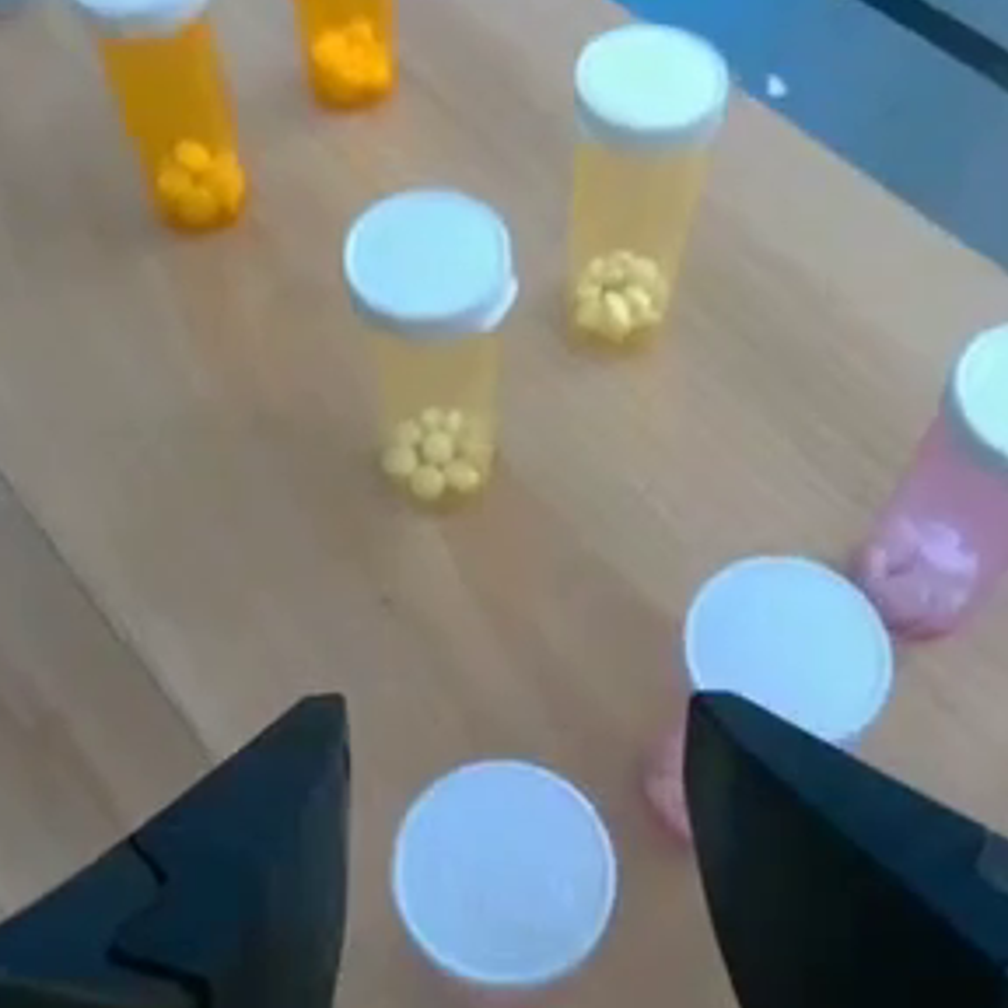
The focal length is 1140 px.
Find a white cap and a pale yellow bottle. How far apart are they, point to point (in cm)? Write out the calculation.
White cap: at (792, 649), depth ≈ 14.5 cm
Pale yellow bottle: at (652, 68), depth ≈ 19.5 cm
Difference across the image ≈ 9.6 cm
Depth difference = 19.5 - 14.5 = 5.0 cm
Straight-line distance = √(difference across the image² + depth difference²) = √(9.6² + 5.0²) = 10.8 cm
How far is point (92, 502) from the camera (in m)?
0.23
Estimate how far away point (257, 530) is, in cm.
22.5
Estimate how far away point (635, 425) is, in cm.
23.3
